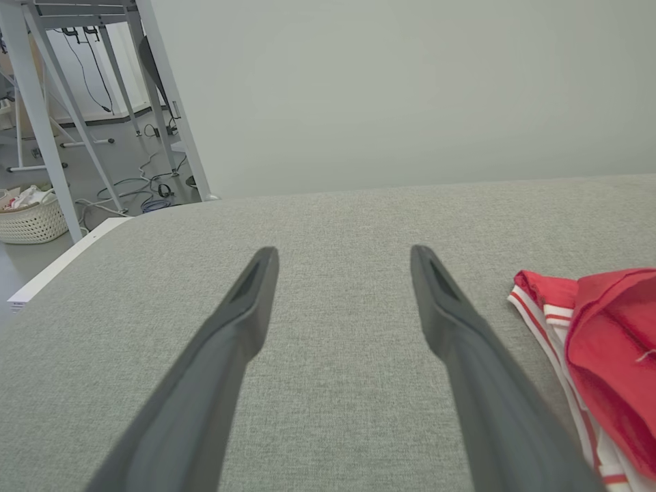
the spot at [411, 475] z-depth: 17.9 cm
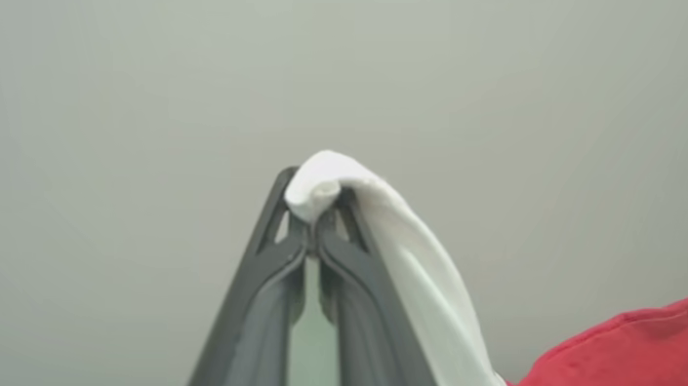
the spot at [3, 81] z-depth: 43.5 cm
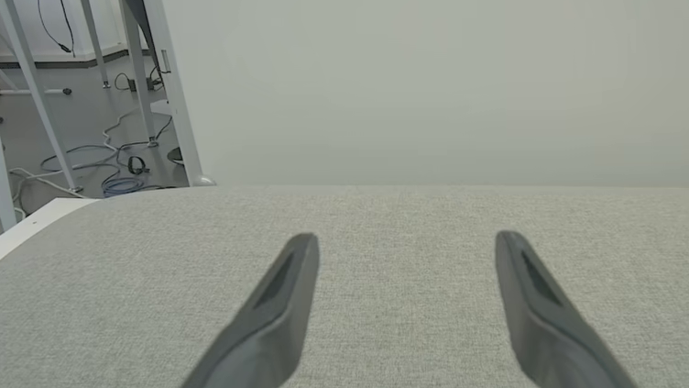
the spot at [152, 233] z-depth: 42.5 cm
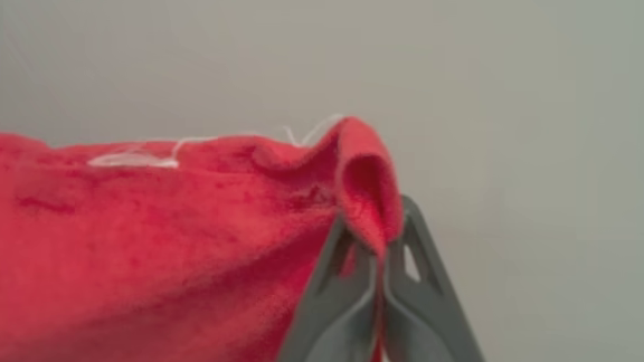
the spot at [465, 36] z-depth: 29.0 cm
